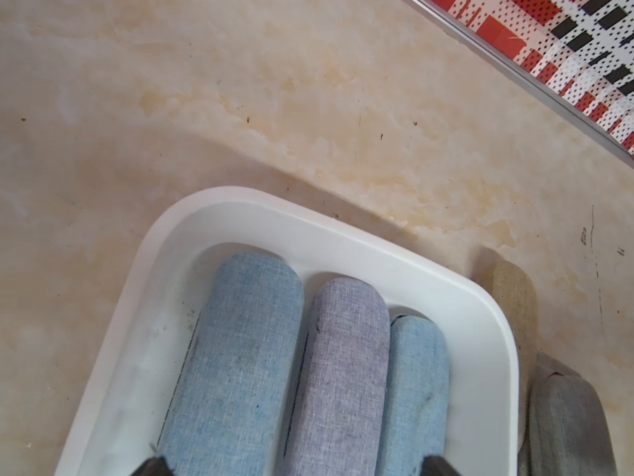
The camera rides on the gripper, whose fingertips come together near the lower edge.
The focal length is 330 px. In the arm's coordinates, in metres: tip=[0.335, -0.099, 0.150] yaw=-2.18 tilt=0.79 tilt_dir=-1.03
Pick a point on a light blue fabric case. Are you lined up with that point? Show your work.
Light blue fabric case: at (219, 431)
Going straight down, the gripper lands at: (222, 426)
Offset right in the image ≈ -0.002 m
Offset up in the image ≈ -0.002 m
Image right, in the arm's axes = (cos(yaw), sin(yaw)) = (cos(-2.18), sin(-2.18)) = (-0.572, -0.820)
Image up, in the arm's axes = (-sin(yaw), cos(yaw)) = (0.820, -0.572)
Move = offset right × image right + offset up × image up = -0.002 × (-0.572, -0.820) + (-0.002) × (0.820, -0.572) = (0.000, 0.003) m
Goal = tip + move = (0.335, -0.099) + (0.000, 0.003) = (0.335, -0.096) m
Length of the move = √(0.000² + 0.003²) = 0.003 m
Lined up (within 0.02 m)? 0.003 < 0.02, so yes
